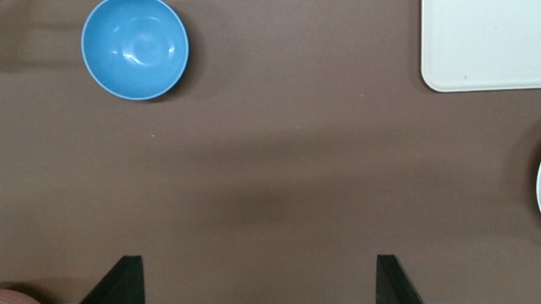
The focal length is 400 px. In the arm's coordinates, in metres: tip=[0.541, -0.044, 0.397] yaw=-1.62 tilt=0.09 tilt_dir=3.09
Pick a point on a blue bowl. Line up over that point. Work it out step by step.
Blue bowl: at (134, 39)
Going straight down, the gripper lands at: (279, 108)
Offset right in the picture ≈ -0.192 m
Offset up in the picture ≈ 0.100 m
Picture right, in the arm's axes = (cos(yaw), sin(yaw)) = (cos(-1.62), sin(-1.62)) = (-0.049, -0.999)
Picture up, in the arm's axes = (-sin(yaw), cos(yaw)) = (0.999, -0.049)
Move = offset right × picture right + offset up × picture up = -0.192 × (-0.049, -0.999) + 0.100 × (0.999, -0.049) = (0.109, 0.187) m
Goal = tip + move = (0.541, -0.044) + (0.109, 0.187) = (0.650, 0.143) m
Length of the move = √(0.109² + 0.187²) = 0.216 m
Lined up already (within 0.02 m)? 0.216 ≥ 0.02, so no
